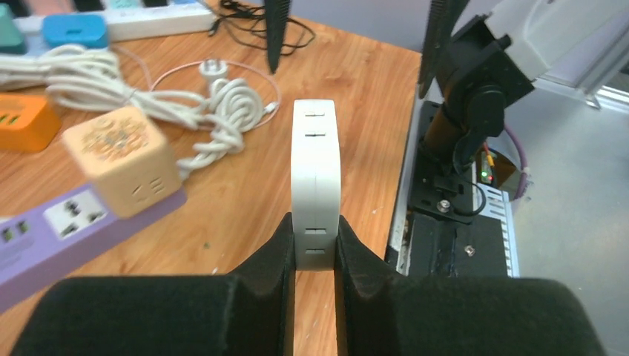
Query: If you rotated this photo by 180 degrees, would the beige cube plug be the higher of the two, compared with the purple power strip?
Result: no
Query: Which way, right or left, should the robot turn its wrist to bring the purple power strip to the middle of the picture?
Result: left
